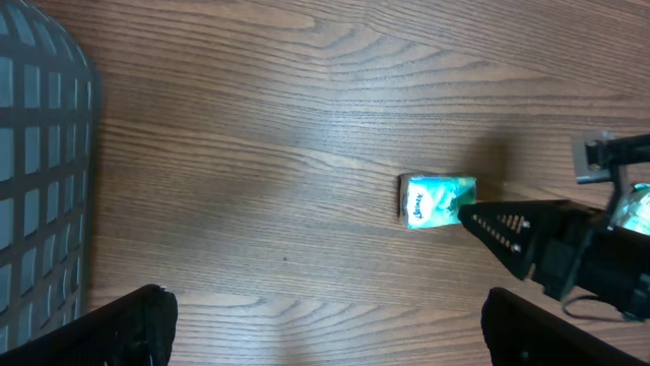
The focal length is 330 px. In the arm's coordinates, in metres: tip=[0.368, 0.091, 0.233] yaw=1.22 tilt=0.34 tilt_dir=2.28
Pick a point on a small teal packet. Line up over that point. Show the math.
Small teal packet: at (434, 196)
Where the gripper would land: (284, 178)
Error right in the image: about 0.146 m
Error up in the image: about -0.016 m
Image right, in the arm's axes = (cos(yaw), sin(yaw)) = (cos(1.22), sin(1.22)) = (0.344, 0.939)
Image up, in the arm's axes = (-sin(yaw), cos(yaw)) = (-0.939, 0.344)
Move = error right * image right + error up * image up = 0.146 * (0.344, 0.939) + (-0.016) * (-0.939, 0.344) = (0.065, 0.132) m
Goal = tip + move = (0.368, 0.091) + (0.065, 0.132) = (0.433, 0.223) m
Length of the move = sqrt(0.065^2 + 0.132^2) = 0.147 m
Lined up before the move (within 0.02 m)? 0.147 >= 0.02, so no
